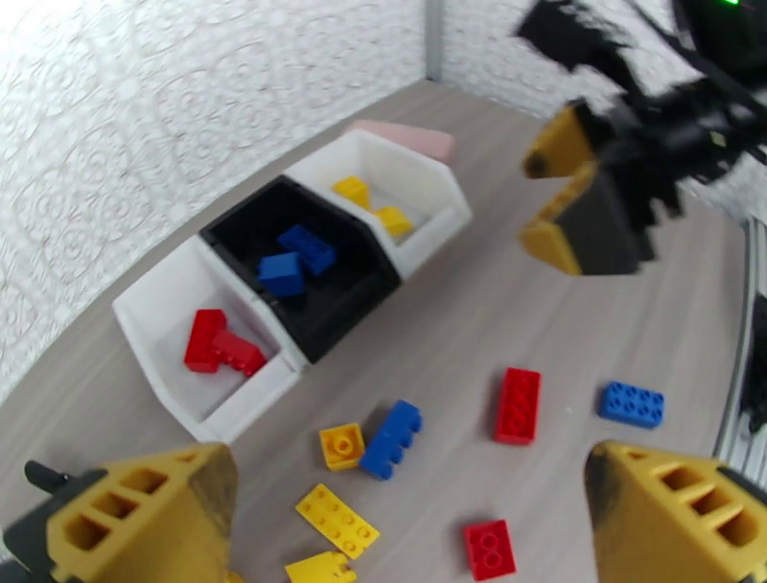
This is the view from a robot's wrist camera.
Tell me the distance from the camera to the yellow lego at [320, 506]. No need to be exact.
About 27 centimeters.
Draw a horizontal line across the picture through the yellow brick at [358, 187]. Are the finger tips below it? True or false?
True.
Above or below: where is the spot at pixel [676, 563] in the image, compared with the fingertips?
Below.
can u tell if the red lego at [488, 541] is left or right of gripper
Right.
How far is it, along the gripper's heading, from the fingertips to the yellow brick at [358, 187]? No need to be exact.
About 40 centimeters.
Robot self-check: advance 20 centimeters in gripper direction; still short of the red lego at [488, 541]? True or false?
False.
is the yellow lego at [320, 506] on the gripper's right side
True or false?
False.
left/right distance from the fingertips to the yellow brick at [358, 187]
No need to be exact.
Left 5 centimeters.
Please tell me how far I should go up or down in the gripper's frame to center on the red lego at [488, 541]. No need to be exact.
Down 20 centimeters.
